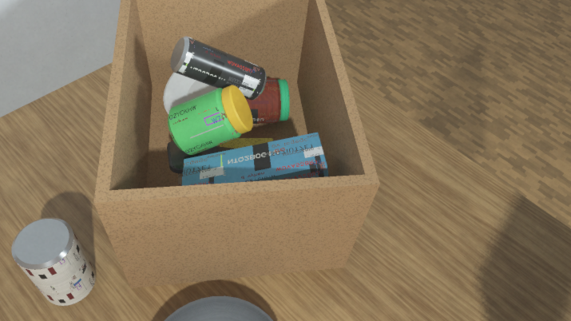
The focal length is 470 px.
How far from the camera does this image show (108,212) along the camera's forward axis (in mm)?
496

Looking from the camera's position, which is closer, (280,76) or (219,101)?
(219,101)

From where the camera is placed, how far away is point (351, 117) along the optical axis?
0.579 meters

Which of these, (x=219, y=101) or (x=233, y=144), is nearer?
(x=219, y=101)

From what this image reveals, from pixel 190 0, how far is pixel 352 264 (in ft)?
1.572

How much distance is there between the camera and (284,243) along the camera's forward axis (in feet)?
1.999

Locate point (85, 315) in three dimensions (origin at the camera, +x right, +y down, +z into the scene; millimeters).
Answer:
(-259, 202, 628)

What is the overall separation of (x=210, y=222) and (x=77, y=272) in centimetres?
19.0

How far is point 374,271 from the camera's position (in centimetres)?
69.8

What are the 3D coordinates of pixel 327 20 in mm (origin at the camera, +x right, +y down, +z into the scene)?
(61, -207, 693)

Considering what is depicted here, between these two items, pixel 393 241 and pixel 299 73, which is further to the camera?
pixel 299 73

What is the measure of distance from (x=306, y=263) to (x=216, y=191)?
0.747ft

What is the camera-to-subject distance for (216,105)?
60.8cm

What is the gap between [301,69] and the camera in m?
0.867

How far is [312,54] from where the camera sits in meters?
0.765

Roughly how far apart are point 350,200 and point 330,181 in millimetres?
42

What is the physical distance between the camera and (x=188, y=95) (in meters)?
0.796
